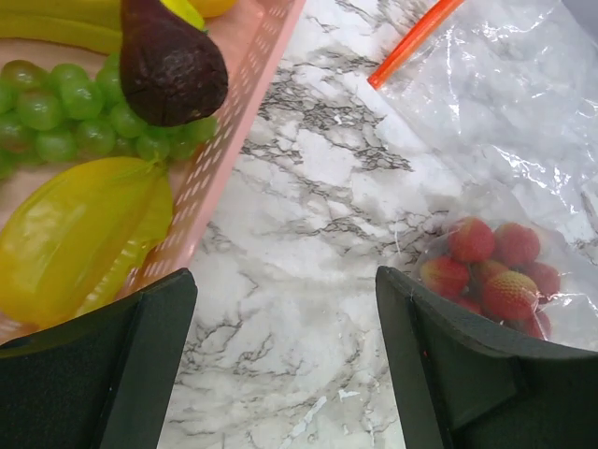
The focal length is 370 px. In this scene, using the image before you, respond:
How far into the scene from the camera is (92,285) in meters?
0.16

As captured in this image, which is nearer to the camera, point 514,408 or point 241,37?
point 514,408

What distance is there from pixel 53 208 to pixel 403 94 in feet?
1.03

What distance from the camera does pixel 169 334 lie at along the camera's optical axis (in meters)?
0.12

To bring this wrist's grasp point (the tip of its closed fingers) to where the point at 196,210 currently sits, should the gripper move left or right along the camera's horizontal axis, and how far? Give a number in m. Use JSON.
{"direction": "left", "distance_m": 0.040}

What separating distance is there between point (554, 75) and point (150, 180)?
59.8cm

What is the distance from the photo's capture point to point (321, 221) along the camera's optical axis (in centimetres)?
29.1

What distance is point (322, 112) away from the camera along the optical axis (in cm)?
30.8

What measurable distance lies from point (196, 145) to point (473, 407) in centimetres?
19.4

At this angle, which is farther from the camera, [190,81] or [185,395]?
[185,395]

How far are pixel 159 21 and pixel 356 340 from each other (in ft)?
0.81

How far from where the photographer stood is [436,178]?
36.8 cm

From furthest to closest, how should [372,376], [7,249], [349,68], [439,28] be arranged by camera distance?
[439,28] > [349,68] > [372,376] > [7,249]

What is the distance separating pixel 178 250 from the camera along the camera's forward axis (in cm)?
15.8

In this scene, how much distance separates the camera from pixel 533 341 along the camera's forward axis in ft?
0.25

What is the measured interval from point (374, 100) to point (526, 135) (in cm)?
25.6

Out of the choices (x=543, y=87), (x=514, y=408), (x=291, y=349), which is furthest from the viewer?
(x=543, y=87)

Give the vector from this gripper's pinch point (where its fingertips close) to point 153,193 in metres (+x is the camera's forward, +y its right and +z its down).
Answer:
(0.044, -0.071, -0.038)

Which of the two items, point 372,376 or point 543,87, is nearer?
point 372,376

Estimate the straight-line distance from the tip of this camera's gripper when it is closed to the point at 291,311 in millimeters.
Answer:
125

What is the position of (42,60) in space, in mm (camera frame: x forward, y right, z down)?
(205, -147, -96)

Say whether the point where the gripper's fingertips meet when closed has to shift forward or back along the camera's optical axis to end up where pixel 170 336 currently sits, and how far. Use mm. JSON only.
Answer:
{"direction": "back", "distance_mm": 29}

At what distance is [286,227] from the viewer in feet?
0.90

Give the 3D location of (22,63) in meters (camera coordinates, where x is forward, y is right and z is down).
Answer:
(0.174, -0.134, -0.080)

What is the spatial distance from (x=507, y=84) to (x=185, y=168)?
43.2cm

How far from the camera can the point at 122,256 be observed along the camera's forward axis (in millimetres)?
175

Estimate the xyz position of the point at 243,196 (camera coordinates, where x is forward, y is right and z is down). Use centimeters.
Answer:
(26.2, -4.2, -2.3)
